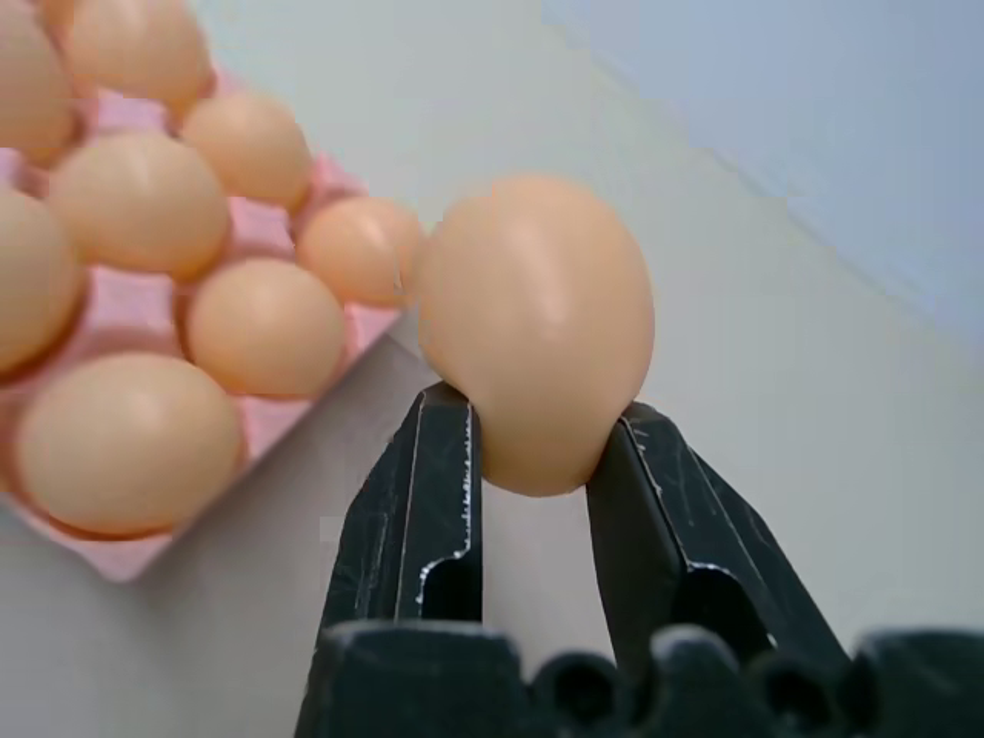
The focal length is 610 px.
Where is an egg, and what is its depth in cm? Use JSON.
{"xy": [538, 322], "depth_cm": 8.3}
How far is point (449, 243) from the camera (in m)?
0.092
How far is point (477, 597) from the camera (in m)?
0.064
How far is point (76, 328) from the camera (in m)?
0.134
